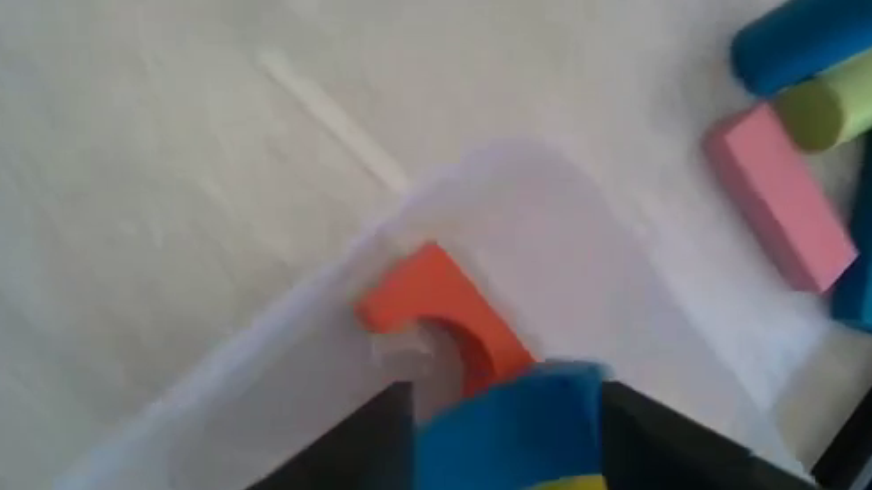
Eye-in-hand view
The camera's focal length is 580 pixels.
**If this image were rotated 180 degrees, which side of the gripper would the pink bar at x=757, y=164 be on, right or left?**
left

**If the image is given a quarter turn counterclockwise, would the yellow-green cylinder at x=869, y=89 end up below or above the orange arch block at x=427, y=292?**
above

**If the blue arch-shaped block at x=514, y=442 and the blue cylinder at x=824, y=27 traded places, would the blue cylinder at x=824, y=27 end up to the right or left of the blue arch-shaped block at x=514, y=442?**
left

**Seen from the camera, does reaching the orange arch block at x=427, y=292 from its right put the hand between the pink bar and the orange arch block at x=427, y=292?**
yes

**A guess about which side of the blue cylinder at x=824, y=27 the blue arch-shaped block at x=514, y=442 is on turned out incorrect. Which side was guessed, right or left?**
right

